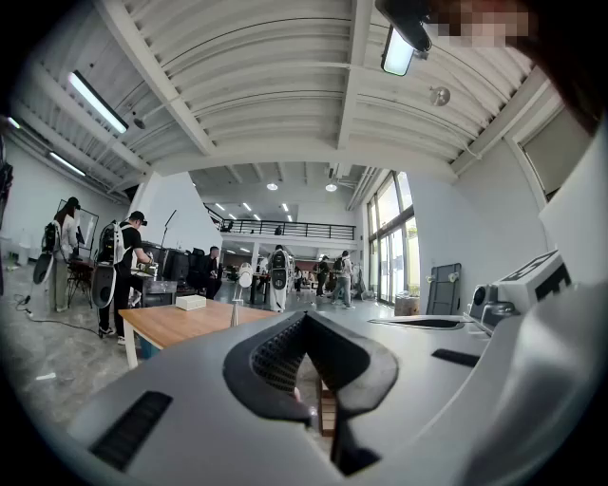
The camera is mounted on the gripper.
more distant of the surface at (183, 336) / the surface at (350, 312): the surface at (350, 312)
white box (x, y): (190, 301)
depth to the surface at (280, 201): 7.3 m
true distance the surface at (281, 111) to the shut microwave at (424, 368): no shut microwave in view
